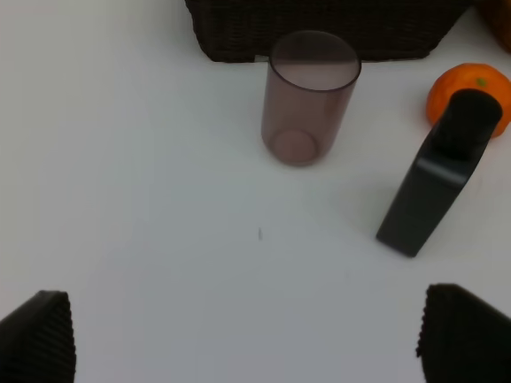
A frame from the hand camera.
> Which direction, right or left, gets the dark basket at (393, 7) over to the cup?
left
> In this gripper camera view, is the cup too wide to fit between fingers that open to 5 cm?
yep
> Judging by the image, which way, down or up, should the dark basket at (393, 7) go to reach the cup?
down
